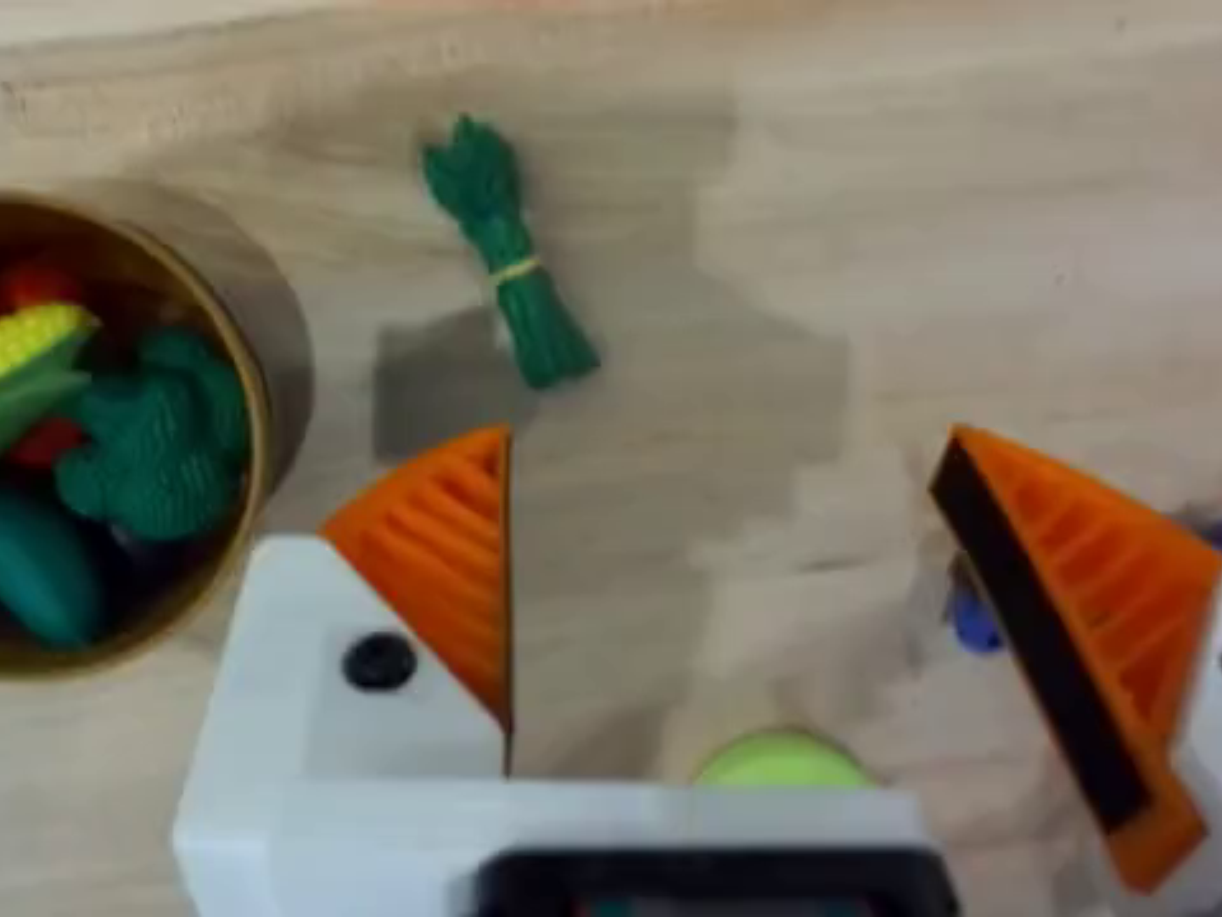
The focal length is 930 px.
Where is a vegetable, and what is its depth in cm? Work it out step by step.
Position in the image: (512, 250)
Edge pixels: (453, 124), (557, 382)
Span in the image = sqrt((557 - 453)^2 + (382 - 124)^2) = 278 px
True span: about 9.8 cm
Depth = focal length * true span / span in the image = 930 * 9.8 / 278 = 32.8 cm
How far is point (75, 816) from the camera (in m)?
0.38
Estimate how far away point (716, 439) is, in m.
0.37
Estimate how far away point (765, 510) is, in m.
0.37
